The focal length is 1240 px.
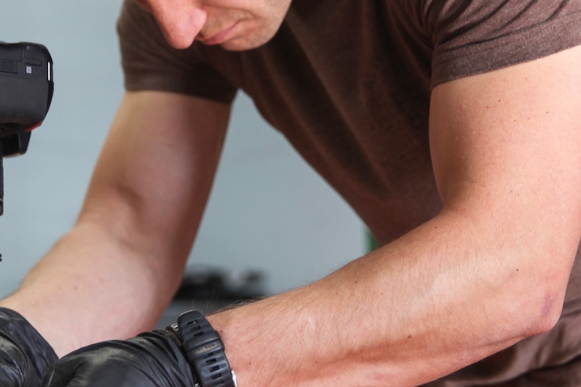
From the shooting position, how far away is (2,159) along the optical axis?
79 cm

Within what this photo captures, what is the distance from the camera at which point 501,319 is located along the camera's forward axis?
0.84 metres

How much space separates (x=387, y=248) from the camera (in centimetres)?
84

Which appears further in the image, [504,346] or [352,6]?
[352,6]

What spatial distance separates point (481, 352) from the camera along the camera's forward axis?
2.80 feet

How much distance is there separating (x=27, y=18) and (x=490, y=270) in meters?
3.52

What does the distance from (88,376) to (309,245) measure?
3110mm

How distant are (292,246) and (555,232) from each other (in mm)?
3010

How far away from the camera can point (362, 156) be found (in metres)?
1.22

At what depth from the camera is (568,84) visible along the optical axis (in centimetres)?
88

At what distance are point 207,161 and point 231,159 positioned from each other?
110 inches

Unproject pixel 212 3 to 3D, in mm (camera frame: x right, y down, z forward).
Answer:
(-64, -158, 1024)

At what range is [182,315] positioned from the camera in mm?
785

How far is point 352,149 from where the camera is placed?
1.22 metres

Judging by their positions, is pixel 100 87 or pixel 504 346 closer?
pixel 504 346

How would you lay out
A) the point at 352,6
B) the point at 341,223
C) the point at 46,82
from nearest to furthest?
the point at 46,82
the point at 352,6
the point at 341,223

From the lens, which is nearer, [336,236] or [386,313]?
[386,313]

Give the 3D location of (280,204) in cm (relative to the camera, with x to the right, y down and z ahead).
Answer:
(-3, 3, 391)

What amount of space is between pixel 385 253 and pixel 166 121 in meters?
0.49

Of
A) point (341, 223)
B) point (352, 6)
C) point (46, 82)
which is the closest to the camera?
point (46, 82)

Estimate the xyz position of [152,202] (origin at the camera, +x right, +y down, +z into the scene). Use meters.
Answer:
(-0.14, 0.01, 1.25)

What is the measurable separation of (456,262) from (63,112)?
3454 millimetres

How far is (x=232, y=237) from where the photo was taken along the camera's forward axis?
4091 millimetres
